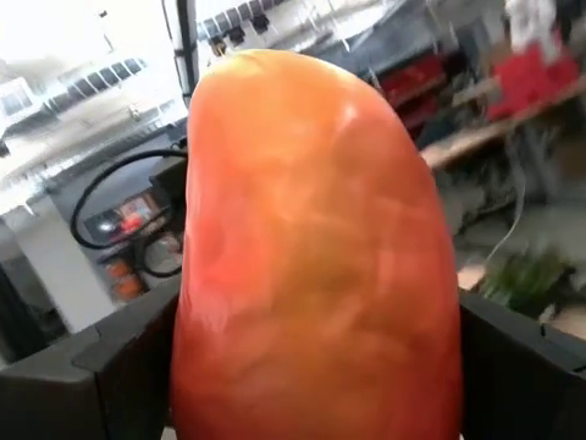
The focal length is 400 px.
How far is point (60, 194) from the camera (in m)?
4.294
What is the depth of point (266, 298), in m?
0.068
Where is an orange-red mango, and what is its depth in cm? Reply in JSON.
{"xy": [310, 245], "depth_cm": 6.9}
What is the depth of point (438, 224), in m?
0.080
